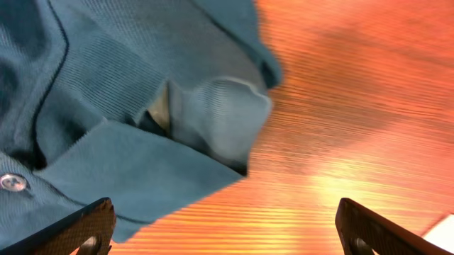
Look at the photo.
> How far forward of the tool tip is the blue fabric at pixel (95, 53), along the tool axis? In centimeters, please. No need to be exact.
About 10 cm.
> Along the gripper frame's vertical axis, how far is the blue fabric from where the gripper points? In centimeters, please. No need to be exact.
Up 5 cm.
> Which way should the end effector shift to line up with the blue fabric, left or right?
Left.
